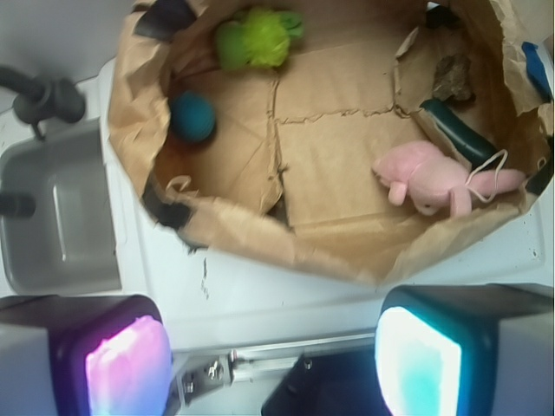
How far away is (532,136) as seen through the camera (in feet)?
0.475

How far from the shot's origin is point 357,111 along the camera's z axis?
9.48 inches

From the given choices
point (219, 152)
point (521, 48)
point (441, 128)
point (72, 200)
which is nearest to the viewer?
point (521, 48)

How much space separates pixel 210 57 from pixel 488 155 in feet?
0.795

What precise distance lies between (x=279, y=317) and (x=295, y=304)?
0.71 inches

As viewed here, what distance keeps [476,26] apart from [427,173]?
115 mm

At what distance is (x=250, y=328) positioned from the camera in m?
0.254

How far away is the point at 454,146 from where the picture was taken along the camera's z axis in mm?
207

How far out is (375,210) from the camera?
0.235 metres

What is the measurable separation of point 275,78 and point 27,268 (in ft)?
1.187

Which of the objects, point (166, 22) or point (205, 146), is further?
point (205, 146)

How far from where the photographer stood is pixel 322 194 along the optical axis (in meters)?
0.241

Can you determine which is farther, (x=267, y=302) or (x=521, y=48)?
(x=267, y=302)

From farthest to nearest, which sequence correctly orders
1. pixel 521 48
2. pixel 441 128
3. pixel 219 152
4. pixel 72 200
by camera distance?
pixel 72 200 → pixel 219 152 → pixel 441 128 → pixel 521 48

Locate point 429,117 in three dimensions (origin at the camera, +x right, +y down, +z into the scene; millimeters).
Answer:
(127, -73, 213)

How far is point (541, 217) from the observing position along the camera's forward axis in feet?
0.720

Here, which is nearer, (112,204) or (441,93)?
(441,93)

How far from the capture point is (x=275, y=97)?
252 mm

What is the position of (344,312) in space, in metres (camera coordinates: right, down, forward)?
(0.069, 0.085, 0.242)

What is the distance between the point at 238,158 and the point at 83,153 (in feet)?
0.708

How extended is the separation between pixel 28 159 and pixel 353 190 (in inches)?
15.06

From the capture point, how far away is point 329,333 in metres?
0.243

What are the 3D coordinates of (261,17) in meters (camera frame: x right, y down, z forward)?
(-0.002, -0.151, 0.214)
